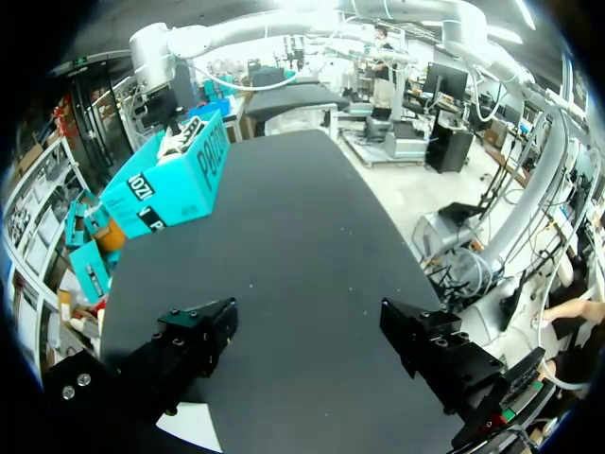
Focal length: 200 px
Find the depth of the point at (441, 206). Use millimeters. About 1458 mm from the camera.
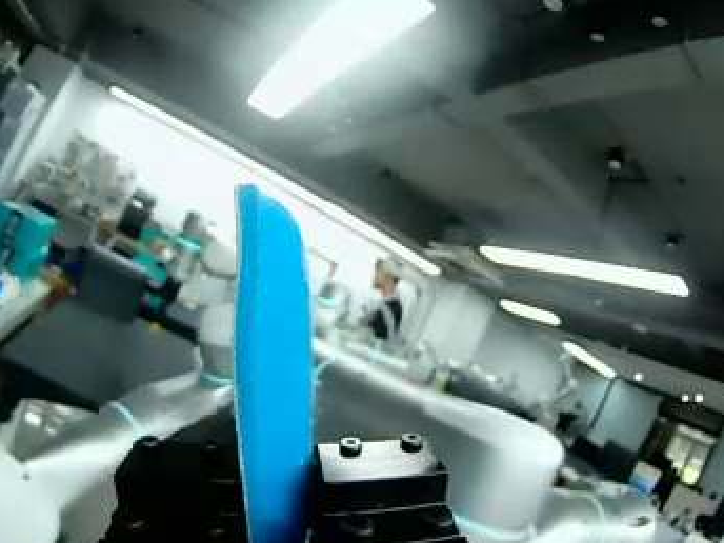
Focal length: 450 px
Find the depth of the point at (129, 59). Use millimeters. About 4449 mm from the camera.
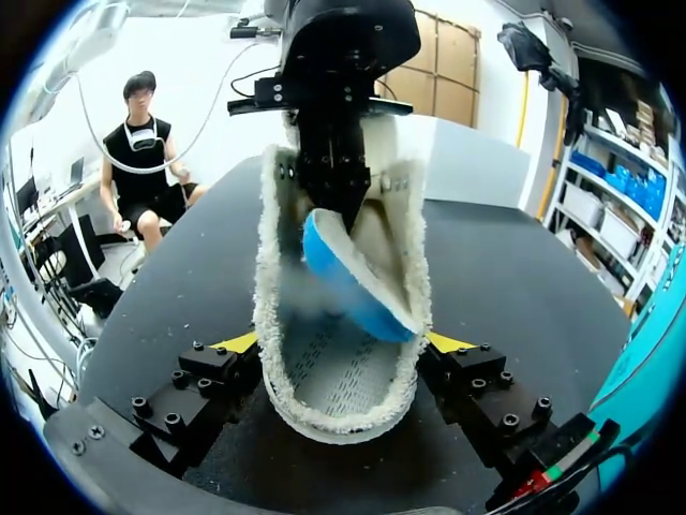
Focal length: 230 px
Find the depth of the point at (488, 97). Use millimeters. About 1117 mm from the camera.
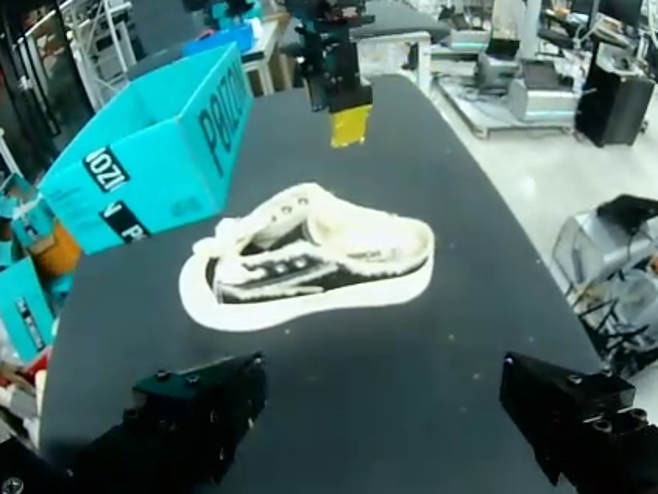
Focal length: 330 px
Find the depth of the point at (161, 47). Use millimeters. About 1332 mm from the camera.
